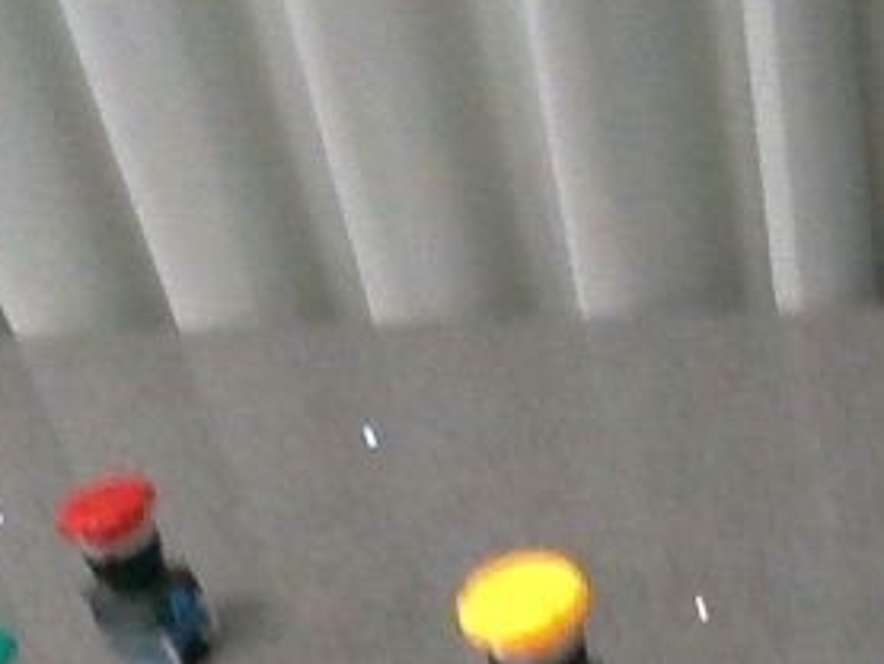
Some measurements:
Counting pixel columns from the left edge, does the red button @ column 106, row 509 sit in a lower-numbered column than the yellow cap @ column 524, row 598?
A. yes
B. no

A

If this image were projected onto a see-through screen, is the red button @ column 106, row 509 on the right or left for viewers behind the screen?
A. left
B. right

B

